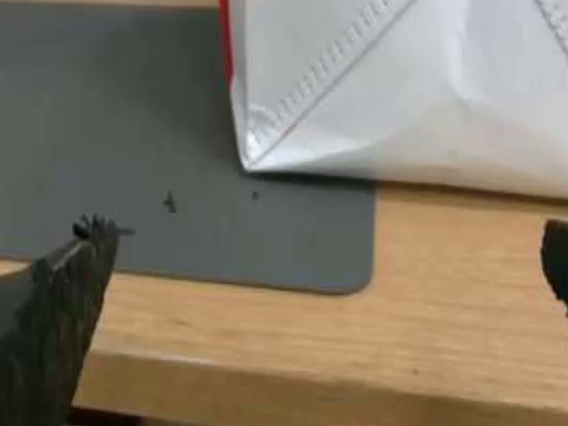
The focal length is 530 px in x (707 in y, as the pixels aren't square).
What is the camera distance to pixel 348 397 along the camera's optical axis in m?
0.185

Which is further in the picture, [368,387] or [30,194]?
[30,194]

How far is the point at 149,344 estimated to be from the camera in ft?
0.643

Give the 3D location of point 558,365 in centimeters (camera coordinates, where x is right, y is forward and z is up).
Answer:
(9.9, 18.7, -4.2)

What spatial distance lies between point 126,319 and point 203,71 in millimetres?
240

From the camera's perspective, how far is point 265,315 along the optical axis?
0.680ft

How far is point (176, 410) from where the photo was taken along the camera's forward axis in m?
0.198

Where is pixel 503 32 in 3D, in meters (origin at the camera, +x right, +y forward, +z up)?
(0.098, 0.236, 0.060)

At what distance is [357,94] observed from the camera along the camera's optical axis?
25.9cm

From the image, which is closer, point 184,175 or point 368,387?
point 368,387

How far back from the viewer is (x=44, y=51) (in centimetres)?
45.5

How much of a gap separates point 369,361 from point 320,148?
10.6 cm

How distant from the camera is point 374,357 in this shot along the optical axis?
0.191 m

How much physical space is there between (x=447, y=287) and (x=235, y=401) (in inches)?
3.75

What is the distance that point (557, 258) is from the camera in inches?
4.80

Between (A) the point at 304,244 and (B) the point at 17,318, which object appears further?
(A) the point at 304,244

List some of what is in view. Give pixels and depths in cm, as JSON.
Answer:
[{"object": "bag", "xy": [441, 11], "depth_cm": 23.9}]

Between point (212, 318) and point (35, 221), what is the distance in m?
0.106
